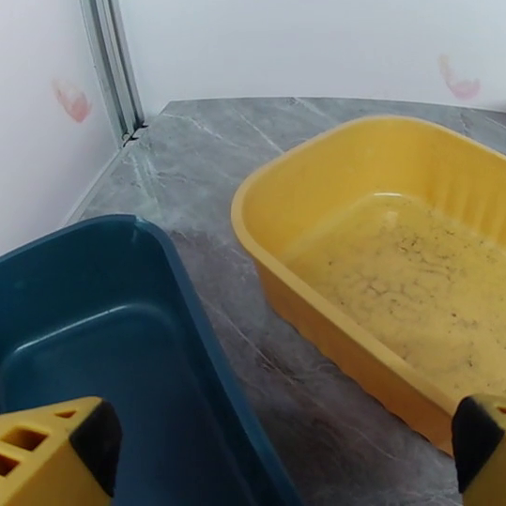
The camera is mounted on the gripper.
If a spotlight crossed the photo starting at the left edge, would it light the bare yellow container at (435, 267) after or before lighting the centre?
=> After.
Which vertical line of a 3x3 composition grid lies closer to the bare yellow container at (435, 267): right or left?
=> Right.
